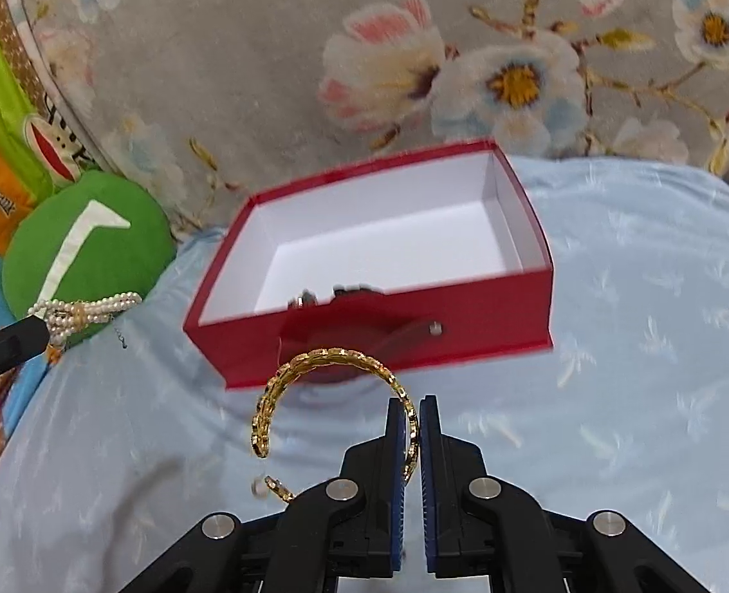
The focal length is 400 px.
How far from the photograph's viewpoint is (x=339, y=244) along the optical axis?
524 mm

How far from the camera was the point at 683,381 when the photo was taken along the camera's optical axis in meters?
0.249

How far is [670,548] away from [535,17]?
0.538 m

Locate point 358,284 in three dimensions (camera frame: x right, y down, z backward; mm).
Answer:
(-7, -13, -453)

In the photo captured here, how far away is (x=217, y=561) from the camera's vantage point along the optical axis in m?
0.058

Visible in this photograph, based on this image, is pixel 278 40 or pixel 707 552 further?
pixel 278 40

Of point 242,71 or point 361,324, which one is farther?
point 242,71

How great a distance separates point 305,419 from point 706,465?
33.3cm

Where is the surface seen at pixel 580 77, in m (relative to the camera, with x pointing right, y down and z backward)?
(0.271, -0.293, -0.409)

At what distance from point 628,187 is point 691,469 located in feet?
1.217

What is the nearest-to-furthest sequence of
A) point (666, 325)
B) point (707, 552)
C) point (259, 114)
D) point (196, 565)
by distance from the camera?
point (196, 565) < point (707, 552) < point (666, 325) < point (259, 114)

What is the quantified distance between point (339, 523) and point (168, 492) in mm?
324

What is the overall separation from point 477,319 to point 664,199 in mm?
336

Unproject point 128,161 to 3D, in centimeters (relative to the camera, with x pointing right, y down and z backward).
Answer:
(-44.4, -25.0, -61.7)

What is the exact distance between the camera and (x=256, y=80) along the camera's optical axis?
1.577ft

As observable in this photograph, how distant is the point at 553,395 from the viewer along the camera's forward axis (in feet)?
0.939

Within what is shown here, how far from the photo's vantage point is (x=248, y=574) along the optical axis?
64 millimetres

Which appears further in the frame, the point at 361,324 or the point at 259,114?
the point at 259,114

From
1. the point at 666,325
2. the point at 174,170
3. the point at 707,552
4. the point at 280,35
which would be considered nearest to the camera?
the point at 707,552

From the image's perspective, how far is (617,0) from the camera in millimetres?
309

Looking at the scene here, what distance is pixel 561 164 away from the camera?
18.42 inches

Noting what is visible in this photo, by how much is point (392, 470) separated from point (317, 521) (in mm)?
25

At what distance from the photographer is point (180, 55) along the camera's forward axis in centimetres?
45.0
